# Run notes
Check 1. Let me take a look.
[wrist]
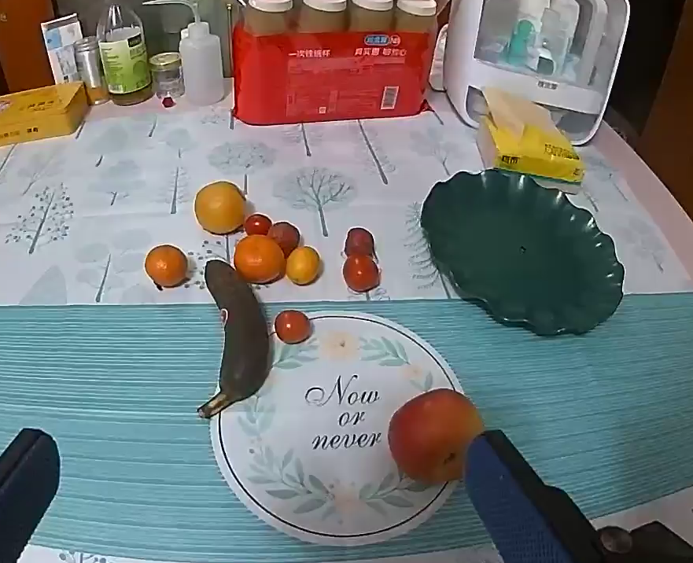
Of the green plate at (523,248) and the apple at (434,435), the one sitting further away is the green plate.
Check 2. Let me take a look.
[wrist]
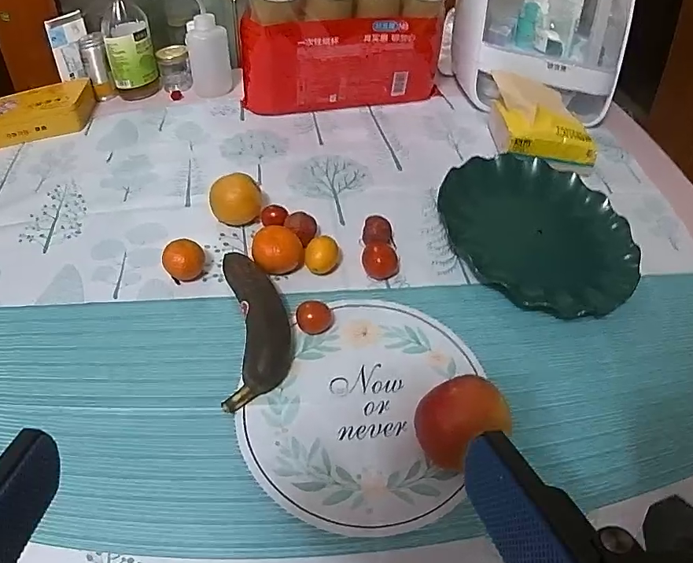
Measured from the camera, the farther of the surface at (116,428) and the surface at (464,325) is the surface at (464,325).
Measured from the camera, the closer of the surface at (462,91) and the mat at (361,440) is the mat at (361,440).
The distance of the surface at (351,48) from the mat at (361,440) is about 484 mm.
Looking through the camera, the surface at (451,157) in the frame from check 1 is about 641 mm away.
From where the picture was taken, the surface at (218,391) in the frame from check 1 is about 366 mm away.
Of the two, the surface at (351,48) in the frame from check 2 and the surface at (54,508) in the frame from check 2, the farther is the surface at (351,48) in the frame from check 2.
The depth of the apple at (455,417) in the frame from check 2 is 305 mm.
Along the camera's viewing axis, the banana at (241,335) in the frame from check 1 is 377 mm out.
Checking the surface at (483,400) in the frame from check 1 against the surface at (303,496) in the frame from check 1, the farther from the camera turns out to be the surface at (483,400) in the frame from check 1.
